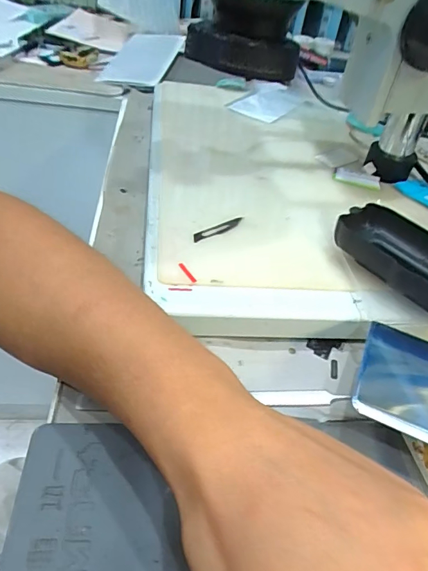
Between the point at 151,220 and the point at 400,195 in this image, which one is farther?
the point at 400,195

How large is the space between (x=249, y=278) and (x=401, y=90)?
0.195 m

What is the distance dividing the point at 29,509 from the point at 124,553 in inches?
1.72

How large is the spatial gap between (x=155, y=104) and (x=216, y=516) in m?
0.450

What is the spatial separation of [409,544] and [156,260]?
200 millimetres

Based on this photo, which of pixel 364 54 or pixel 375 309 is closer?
pixel 375 309

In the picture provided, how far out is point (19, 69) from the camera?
1.863 ft

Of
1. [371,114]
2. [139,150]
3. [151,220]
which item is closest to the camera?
[151,220]

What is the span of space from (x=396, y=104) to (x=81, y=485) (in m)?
0.341

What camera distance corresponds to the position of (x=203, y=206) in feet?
1.029

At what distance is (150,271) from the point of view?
0.264 meters

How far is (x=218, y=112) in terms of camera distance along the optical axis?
0.486 m

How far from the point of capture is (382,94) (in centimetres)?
32.5

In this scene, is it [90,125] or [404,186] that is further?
[90,125]

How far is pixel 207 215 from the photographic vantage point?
304 mm

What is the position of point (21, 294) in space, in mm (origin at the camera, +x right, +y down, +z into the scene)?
(-90, 4, 201)

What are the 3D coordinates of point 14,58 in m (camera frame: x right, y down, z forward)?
(-0.275, -0.313, 0.591)

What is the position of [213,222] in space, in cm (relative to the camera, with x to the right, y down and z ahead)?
(-0.1, -4.4, 30.1)

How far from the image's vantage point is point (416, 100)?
33.6cm

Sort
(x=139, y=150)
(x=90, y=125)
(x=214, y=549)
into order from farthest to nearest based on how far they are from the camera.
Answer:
(x=90, y=125), (x=139, y=150), (x=214, y=549)

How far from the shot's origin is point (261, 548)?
114 mm

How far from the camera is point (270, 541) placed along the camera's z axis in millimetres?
114

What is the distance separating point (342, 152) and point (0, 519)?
0.476 m
